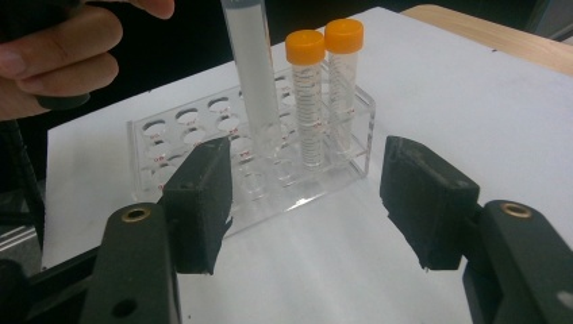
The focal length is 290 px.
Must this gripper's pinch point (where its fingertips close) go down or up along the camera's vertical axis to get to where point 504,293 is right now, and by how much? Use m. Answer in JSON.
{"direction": "down", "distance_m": 0.020}

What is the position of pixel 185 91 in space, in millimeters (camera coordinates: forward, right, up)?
(361, -123, 87)

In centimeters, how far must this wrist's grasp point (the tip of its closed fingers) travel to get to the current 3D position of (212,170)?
4.2

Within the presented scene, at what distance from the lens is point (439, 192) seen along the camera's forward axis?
7.7 cm

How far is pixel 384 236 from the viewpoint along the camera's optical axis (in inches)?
7.84

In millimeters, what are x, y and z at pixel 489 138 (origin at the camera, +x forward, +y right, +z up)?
(248, 173, 20)

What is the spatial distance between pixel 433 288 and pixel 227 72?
328 millimetres

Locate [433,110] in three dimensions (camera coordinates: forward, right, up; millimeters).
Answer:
(281, 141, 50)

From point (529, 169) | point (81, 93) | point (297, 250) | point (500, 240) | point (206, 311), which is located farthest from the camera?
point (529, 169)

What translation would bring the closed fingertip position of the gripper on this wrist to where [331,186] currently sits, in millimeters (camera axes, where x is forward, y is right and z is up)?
(119, 27, -13)

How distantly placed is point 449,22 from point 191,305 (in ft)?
1.652

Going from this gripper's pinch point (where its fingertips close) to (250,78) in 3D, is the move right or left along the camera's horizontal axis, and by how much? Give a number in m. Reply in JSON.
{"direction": "left", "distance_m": 0.024}

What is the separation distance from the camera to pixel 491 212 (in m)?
0.071

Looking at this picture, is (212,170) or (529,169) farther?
(529,169)

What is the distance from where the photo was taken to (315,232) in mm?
208

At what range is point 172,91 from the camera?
36.7 centimetres

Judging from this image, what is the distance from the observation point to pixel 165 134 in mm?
196

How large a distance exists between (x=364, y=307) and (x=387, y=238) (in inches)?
1.93

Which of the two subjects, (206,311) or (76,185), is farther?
(76,185)

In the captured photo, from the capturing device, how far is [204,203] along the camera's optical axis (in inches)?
2.89

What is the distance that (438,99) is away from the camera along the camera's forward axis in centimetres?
29.2

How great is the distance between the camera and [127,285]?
0.051 m

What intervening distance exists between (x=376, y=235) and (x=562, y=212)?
0.405 ft

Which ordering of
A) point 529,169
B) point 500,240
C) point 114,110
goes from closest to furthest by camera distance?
1. point 500,240
2. point 529,169
3. point 114,110

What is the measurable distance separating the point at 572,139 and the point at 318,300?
240mm

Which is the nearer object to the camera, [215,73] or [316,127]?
[316,127]

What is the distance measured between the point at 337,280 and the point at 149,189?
0.125 metres
